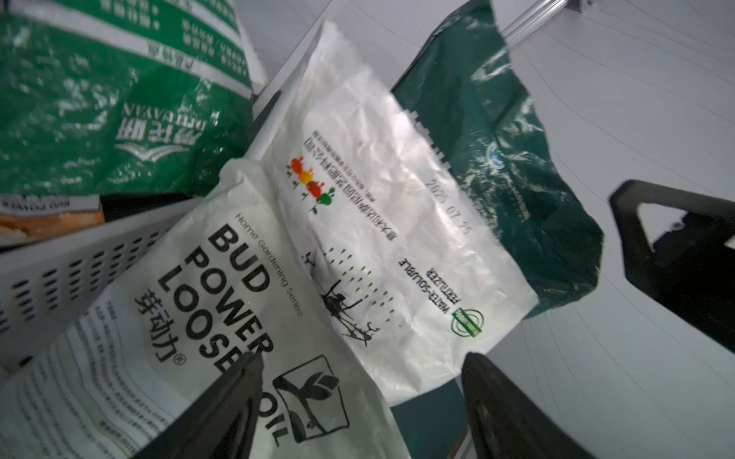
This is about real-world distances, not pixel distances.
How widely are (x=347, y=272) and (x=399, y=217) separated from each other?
1.62 inches

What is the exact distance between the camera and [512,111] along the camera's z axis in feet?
0.590

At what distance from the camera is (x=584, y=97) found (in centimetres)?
53.7

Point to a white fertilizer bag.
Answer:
[397,222]

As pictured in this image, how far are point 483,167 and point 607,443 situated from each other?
613 millimetres

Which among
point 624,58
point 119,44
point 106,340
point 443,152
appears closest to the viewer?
point 119,44

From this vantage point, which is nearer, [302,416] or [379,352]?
[302,416]

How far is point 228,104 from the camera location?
0.530 ft

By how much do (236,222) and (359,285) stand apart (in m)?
0.075

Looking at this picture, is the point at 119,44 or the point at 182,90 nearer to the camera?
the point at 119,44

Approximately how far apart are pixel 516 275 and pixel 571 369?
1.752ft

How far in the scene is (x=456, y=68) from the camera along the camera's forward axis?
0.177 m

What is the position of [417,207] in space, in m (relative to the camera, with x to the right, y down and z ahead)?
(0.028, -0.007, 0.134)

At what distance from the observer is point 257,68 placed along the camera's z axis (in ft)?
0.632

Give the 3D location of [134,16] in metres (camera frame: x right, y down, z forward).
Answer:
(-0.103, -0.087, 0.115)

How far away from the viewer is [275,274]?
144mm

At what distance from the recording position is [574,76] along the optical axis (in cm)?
55.1

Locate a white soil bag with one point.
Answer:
[191,318]

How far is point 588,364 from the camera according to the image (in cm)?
49.0
